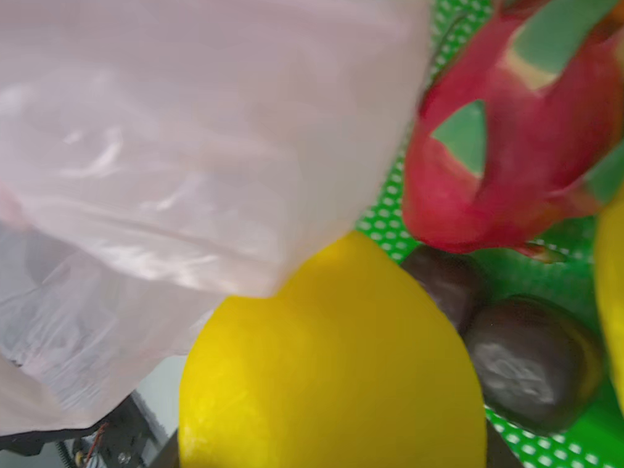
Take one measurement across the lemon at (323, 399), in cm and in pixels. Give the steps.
Physical size ~ 5.4 cm
Opposite edges: (180, 399), (481, 399)
Apparent size = 481 - 180 = 301 px
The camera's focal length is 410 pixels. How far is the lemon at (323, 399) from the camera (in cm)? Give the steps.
Depth = focal length * physical size / apparent size = 410 * 5.4 / 301 = 7.4 cm
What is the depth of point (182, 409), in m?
0.076
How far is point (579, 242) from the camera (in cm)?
22.1
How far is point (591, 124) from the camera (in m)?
0.169
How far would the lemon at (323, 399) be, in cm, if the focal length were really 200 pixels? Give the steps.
Depth = focal length * physical size / apparent size = 200 * 5.4 / 301 = 3.6 cm
